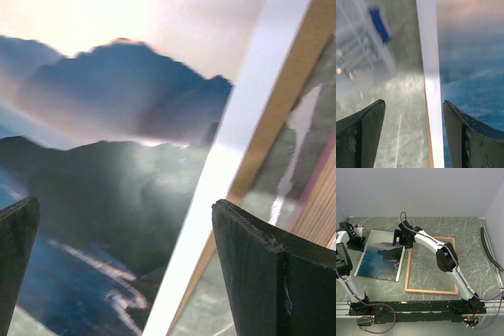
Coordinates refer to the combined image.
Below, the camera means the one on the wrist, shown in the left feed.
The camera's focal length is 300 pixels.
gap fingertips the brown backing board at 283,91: 3.5 in
